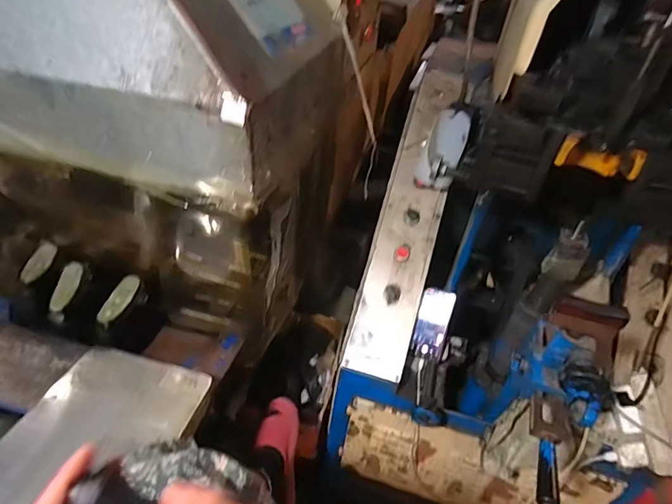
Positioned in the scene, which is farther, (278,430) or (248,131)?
(278,430)

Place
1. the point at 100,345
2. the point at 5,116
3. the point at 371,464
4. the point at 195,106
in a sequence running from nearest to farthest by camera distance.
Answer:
the point at 195,106 < the point at 5,116 < the point at 100,345 < the point at 371,464

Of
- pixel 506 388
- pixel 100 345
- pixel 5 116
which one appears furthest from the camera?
pixel 506 388

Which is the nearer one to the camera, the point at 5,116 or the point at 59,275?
the point at 5,116

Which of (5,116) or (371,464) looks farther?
(371,464)

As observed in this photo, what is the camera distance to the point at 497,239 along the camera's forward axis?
1.106 metres

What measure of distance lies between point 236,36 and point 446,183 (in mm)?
548

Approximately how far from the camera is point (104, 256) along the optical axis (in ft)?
3.032

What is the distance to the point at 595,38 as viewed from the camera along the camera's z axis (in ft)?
2.465

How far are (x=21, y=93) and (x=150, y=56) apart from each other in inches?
8.22

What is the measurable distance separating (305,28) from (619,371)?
884 millimetres

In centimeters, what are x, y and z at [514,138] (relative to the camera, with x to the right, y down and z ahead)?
(29.4, -18.8, 72.1)

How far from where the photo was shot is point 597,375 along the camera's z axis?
0.553m

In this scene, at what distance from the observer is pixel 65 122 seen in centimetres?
63.5

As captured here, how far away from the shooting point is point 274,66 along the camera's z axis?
2.120ft

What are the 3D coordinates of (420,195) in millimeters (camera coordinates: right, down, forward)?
(191, -127, 988)

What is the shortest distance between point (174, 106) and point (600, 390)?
0.661m

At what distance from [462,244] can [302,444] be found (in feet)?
2.329

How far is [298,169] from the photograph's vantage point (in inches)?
31.56

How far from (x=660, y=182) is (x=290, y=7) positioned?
2.212ft

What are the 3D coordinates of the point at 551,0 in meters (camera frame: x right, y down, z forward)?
(0.330, -0.385, 0.669)

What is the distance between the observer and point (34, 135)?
0.649 metres

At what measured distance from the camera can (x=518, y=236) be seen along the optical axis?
1.094 m
